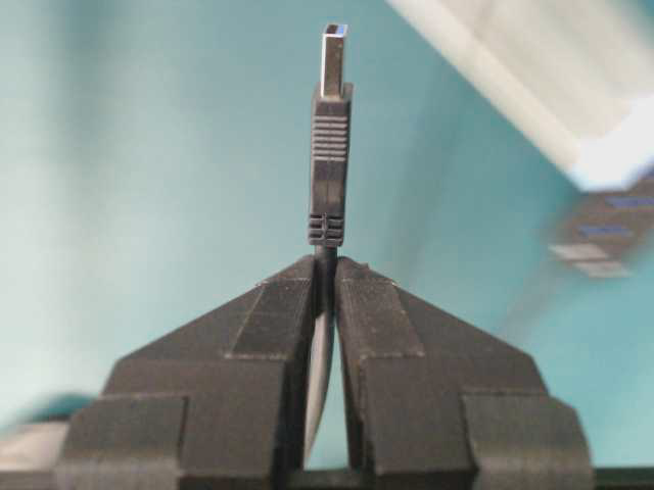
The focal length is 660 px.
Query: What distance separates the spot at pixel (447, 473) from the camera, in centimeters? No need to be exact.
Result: ~7 cm
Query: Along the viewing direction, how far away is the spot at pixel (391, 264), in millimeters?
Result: ~399 mm
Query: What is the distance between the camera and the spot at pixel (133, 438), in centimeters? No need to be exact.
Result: ~7 cm
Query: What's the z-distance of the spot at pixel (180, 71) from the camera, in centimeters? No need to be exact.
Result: ~33 cm
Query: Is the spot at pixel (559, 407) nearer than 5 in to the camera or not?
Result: yep
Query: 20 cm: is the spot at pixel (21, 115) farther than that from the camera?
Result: yep
